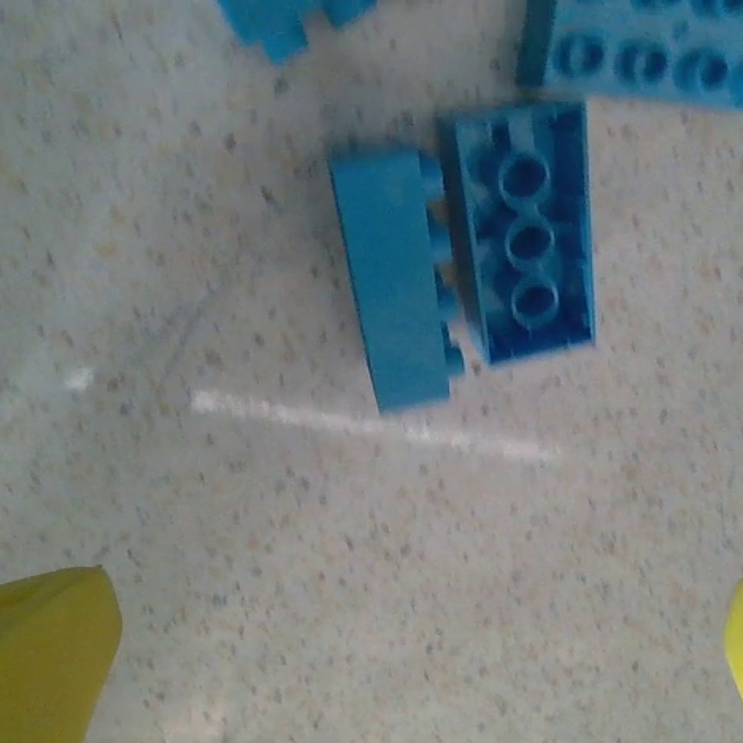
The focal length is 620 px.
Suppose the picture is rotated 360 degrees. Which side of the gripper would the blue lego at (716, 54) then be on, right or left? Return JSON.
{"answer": "right"}
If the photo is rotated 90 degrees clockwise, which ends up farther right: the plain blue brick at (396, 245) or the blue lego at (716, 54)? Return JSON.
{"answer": "the blue lego"}
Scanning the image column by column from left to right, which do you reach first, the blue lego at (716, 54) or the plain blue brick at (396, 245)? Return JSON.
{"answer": "the plain blue brick"}
